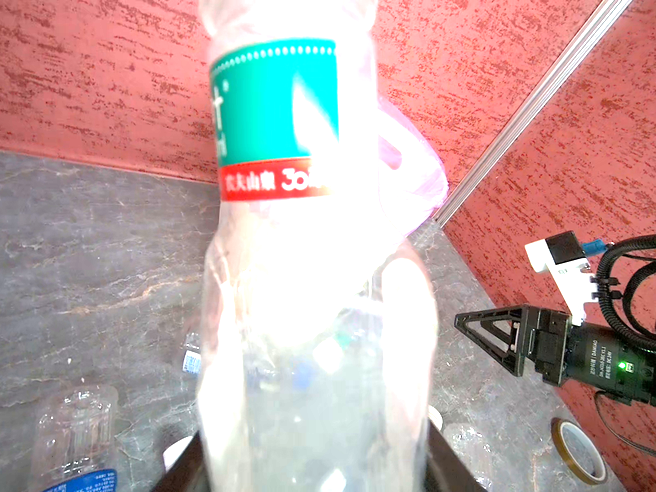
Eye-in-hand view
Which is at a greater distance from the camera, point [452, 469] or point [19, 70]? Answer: point [19, 70]
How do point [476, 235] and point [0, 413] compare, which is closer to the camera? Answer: point [0, 413]
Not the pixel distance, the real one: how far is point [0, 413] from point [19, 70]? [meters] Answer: 0.472
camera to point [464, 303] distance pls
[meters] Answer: 0.709
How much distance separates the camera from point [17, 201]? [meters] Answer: 0.412
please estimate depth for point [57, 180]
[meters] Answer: 0.465
